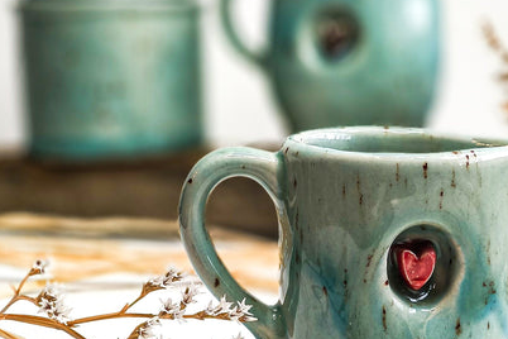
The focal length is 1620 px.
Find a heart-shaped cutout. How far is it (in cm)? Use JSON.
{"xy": [416, 263], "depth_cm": 53.6}
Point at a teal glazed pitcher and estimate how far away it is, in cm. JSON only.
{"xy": [384, 265], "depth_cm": 53.3}
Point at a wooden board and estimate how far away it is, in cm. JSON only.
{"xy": [114, 190], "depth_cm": 83.0}
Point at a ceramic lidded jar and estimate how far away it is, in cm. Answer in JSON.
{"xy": [111, 56], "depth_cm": 82.3}
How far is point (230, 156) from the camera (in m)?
0.548
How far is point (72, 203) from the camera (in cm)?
83.8
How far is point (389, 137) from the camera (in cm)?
57.5
